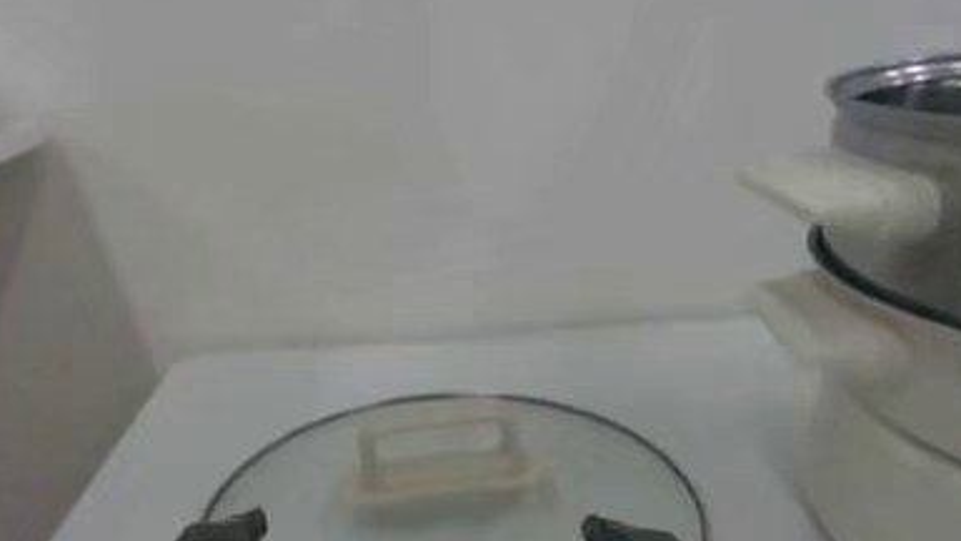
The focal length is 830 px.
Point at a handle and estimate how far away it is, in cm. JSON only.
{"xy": [847, 194], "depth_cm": 30.3}
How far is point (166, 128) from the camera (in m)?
0.65
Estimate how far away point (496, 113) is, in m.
0.62
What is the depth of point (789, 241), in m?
0.65
